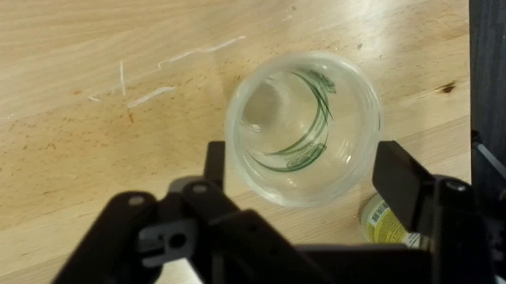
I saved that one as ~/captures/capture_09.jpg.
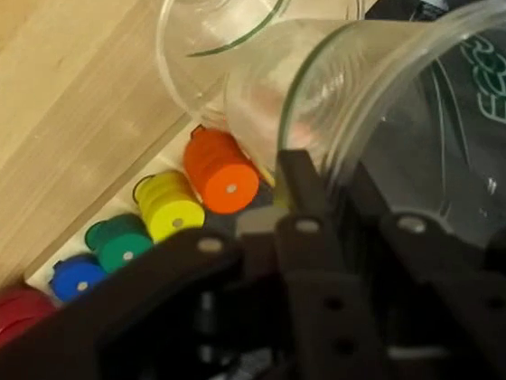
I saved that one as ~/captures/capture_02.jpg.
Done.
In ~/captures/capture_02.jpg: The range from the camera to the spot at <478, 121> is 21.1cm.
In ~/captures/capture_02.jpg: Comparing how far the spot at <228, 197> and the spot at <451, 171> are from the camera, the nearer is the spot at <451, 171>.
